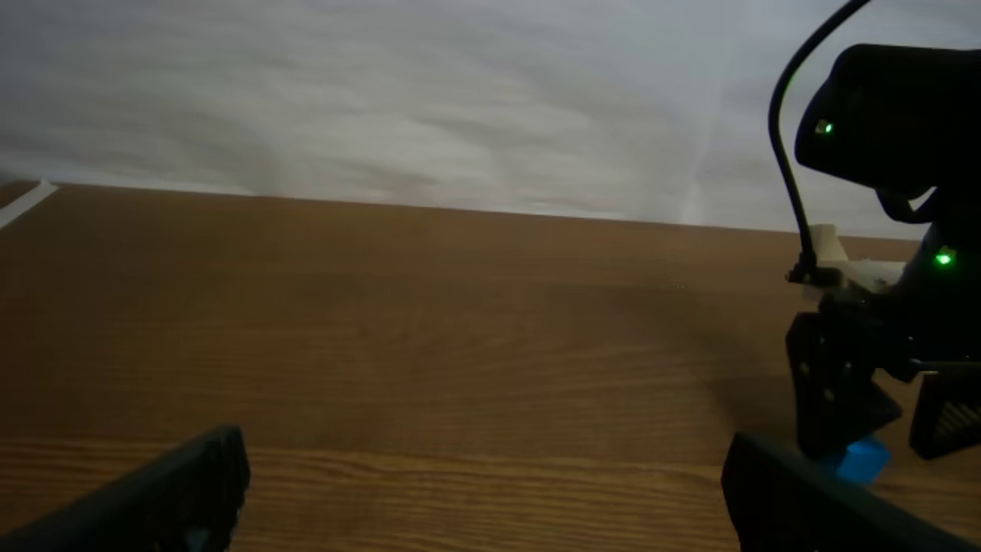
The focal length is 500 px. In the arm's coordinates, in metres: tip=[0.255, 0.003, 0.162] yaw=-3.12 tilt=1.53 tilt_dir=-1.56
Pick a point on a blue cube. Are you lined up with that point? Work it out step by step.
Blue cube: at (851, 457)
Going straight down, the gripper lands: below the image
Offset right in the image ≈ 0.228 m
Offset up in the image ≈ 0.154 m
Image right, in the arm's axes = (cos(yaw), sin(yaw)) = (cos(-3.12), sin(-3.12)) = (-1.000, -0.022)
Image up, in the arm's axes = (-sin(yaw), cos(yaw)) = (0.022, -1.000)
Move = offset right × image right + offset up × image up = 0.228 × (-1.000, -0.022) + 0.154 × (0.022, -1.000) = (-0.225, -0.159) m
New position = tip + move = (0.255, 0.003) + (-0.225, -0.159) = (0.030, -0.156) m
Distance to move = √((-0.225)² + (-0.159)²) = 0.276 m
Lined up (within 0.02 m)? 0.276 ≥ 0.02, so no
